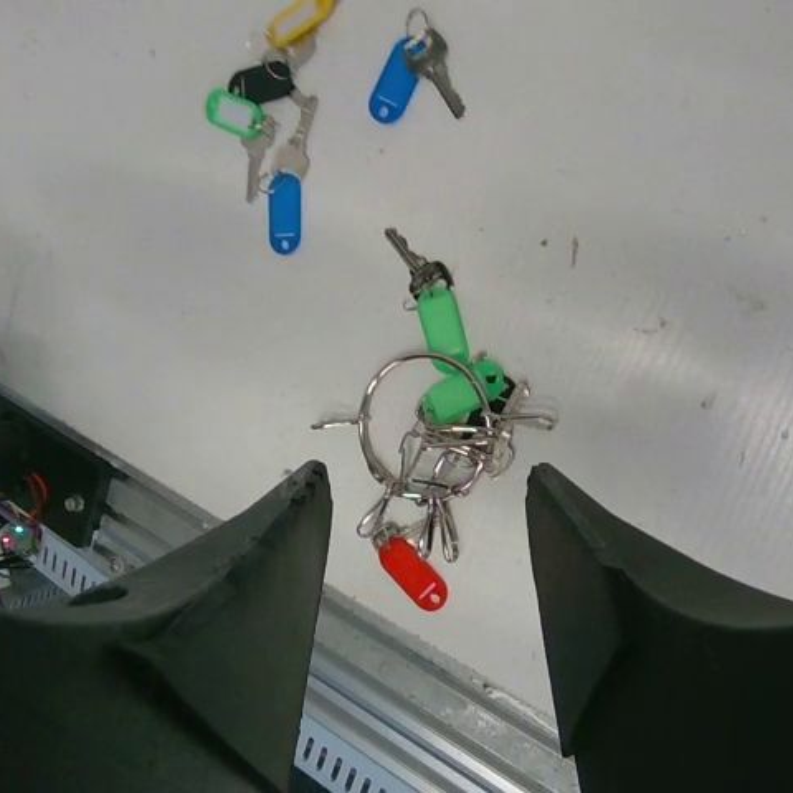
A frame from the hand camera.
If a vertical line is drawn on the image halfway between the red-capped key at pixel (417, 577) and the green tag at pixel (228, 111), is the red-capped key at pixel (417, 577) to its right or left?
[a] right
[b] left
[a] right
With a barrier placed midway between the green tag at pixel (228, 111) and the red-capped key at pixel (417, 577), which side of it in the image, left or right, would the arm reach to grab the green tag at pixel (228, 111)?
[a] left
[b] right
[a] left
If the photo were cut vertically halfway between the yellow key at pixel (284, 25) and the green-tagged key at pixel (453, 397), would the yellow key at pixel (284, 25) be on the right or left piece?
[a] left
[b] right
[a] left
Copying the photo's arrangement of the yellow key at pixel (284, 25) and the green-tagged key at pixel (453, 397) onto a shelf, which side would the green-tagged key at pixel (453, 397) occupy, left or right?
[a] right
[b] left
[a] right
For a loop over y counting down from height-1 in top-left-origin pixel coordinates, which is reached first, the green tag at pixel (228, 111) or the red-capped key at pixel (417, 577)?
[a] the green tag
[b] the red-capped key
[b] the red-capped key
